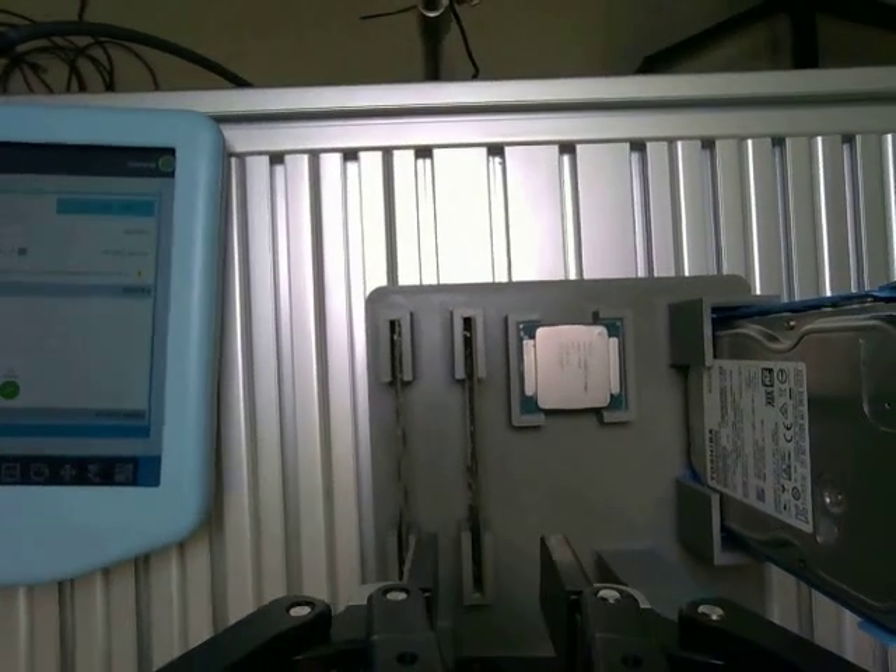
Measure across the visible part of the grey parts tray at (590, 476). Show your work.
Physical size ~ 17.4 cm
Edge pixels: (361, 475), (686, 463)
Size in the image = sqrt((686 - 361)**2 + (475 - 463)**2) = 325 px
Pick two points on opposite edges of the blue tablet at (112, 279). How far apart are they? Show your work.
Physical size ~ 21.6 cm
Edge pixels: (112, 109), (112, 562)
Size in the image = 562 - 109 = 453 px
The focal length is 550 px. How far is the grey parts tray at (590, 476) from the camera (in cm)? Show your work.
Depth = focal length * physical size / size in the image = 550 * 17.4 / 325 = 29.4 cm
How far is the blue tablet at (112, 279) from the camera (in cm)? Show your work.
Depth = focal length * physical size / size in the image = 550 * 21.6 / 453 = 26.2 cm
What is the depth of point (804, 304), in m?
0.207
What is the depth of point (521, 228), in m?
0.302
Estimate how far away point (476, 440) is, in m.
0.291
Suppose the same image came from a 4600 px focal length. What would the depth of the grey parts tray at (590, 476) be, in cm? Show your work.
Depth = focal length * physical size / size in the image = 4600 * 17.4 / 325 = 246.3 cm
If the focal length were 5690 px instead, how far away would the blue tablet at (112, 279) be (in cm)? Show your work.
Depth = focal length * physical size / size in the image = 5690 * 21.6 / 453 = 271.3 cm
